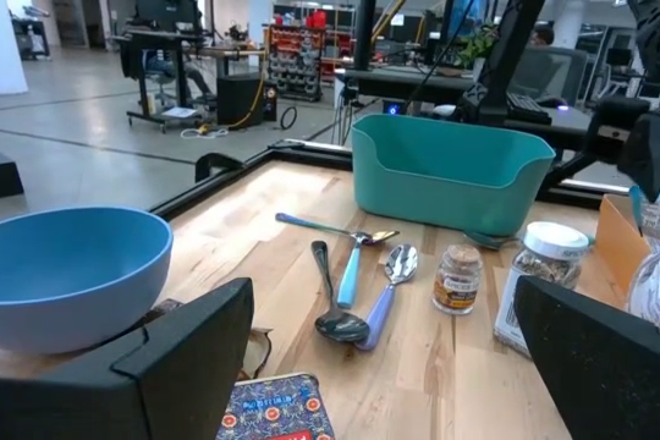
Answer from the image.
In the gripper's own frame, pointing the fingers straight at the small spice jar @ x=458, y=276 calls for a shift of 3 inches right and 4 inches down.
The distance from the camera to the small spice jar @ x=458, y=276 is 14 inches.
